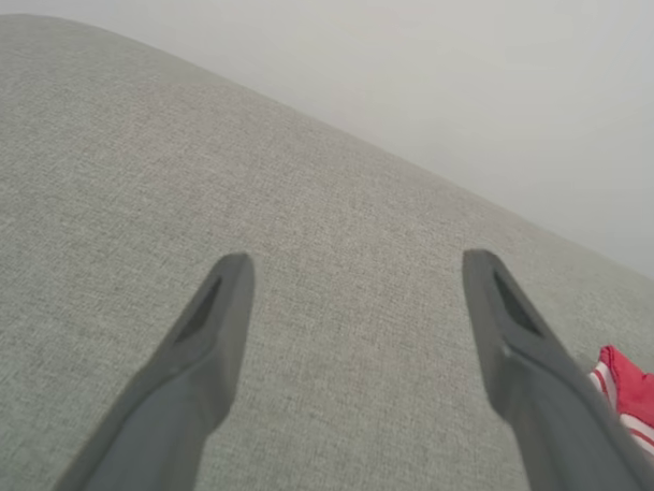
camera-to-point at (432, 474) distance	21.7 centimetres
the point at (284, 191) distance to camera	31.2 centimetres
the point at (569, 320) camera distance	30.9 centimetres
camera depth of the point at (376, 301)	27.0 centimetres
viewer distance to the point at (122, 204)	26.5 centimetres
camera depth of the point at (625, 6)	51.7 centimetres
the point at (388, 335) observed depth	25.6 centimetres
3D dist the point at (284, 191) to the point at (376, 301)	8.8 centimetres
